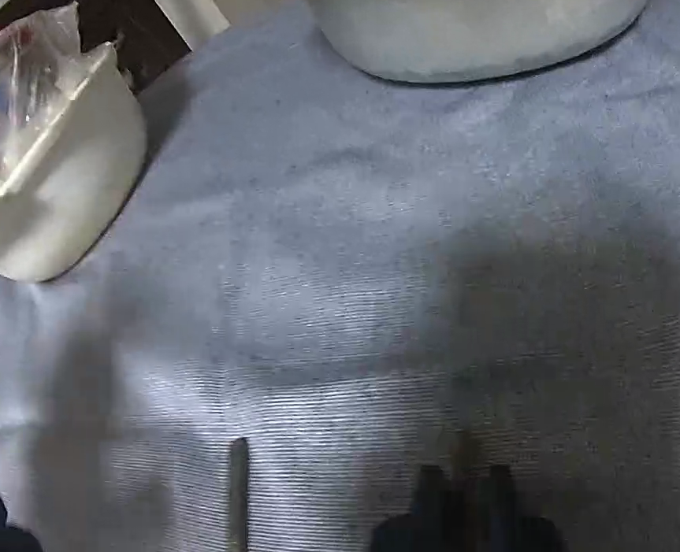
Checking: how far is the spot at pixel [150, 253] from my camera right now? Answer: 24.1 cm
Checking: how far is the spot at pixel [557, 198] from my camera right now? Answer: 14.5 cm
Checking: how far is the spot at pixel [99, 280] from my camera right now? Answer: 25.8 cm
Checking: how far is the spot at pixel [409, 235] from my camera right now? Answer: 16.4 cm
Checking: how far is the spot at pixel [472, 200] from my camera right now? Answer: 16.0 cm
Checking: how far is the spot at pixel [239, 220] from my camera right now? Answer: 21.6 cm
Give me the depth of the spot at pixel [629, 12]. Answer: 16.1 cm
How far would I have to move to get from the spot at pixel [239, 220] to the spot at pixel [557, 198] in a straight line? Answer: 13.5 cm
